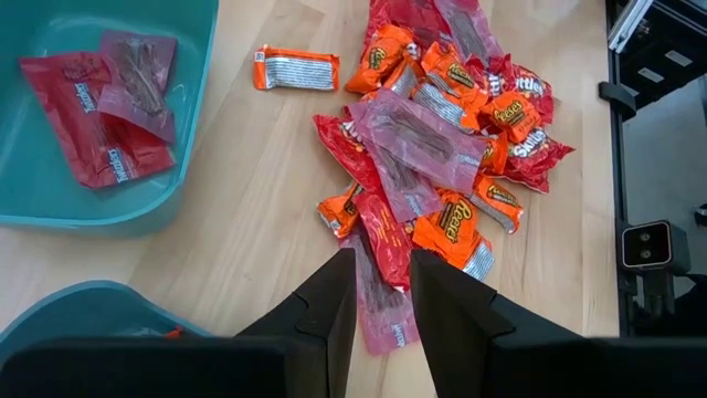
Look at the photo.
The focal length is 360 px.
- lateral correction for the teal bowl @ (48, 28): left
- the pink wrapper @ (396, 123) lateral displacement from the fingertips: 23 mm to the right
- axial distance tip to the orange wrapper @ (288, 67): 237 mm
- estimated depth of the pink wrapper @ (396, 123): 312 mm
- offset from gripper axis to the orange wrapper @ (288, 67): 70 mm to the left, 59 mm up
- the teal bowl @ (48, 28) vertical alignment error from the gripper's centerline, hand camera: 88 mm up
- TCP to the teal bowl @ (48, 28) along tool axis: 201 mm
